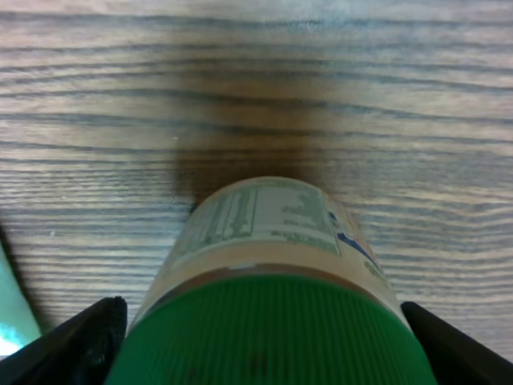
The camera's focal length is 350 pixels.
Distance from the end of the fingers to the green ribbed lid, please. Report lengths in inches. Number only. 1.7
